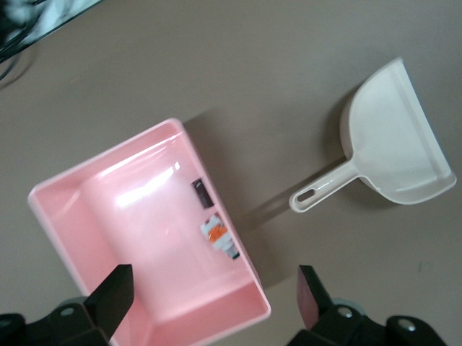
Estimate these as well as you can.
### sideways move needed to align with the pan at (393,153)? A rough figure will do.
29 centimetres right.

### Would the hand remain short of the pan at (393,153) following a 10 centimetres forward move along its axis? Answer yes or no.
Yes.

